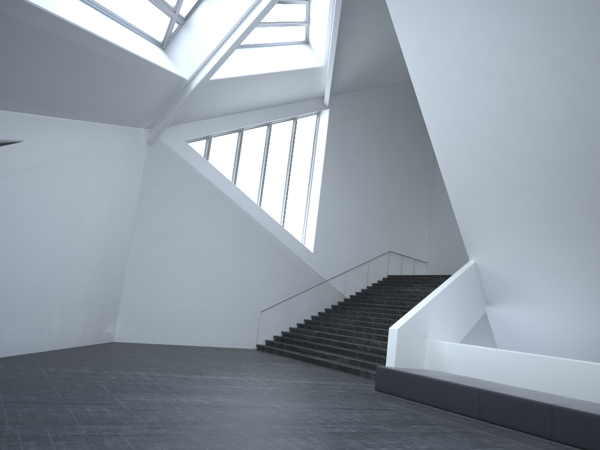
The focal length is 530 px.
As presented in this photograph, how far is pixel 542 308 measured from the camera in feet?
52.9

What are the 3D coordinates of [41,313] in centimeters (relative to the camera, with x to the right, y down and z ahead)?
(-495, 170, 1017)

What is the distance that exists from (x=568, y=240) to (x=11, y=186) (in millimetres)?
12269

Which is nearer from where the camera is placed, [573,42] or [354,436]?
[354,436]

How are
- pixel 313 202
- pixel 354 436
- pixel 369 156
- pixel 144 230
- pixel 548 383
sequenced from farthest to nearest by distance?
pixel 369 156 > pixel 313 202 > pixel 144 230 > pixel 548 383 > pixel 354 436

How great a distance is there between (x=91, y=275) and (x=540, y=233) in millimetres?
11253

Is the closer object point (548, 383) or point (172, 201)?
point (548, 383)

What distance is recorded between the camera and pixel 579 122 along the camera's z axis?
10.5 m

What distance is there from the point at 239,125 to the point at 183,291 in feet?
19.1

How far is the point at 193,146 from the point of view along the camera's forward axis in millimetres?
17113

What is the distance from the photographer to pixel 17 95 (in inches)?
336

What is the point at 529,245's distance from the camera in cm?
1452

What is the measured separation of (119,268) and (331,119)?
35.8 feet

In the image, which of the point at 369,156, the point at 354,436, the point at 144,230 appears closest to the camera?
the point at 354,436

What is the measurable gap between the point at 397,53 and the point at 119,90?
13280mm

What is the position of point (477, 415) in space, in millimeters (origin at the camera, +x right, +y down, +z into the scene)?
(2553, 2738, 7640)

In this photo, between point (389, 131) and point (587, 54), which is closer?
point (587, 54)

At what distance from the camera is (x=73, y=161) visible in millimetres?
10723

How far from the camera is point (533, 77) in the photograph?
1064 cm

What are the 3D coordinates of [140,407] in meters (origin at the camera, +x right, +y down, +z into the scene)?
(-1.89, 2.16, 6.28)

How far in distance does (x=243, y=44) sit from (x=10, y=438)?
542 inches

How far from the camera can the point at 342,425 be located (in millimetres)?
6716

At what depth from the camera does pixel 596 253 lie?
1268 cm
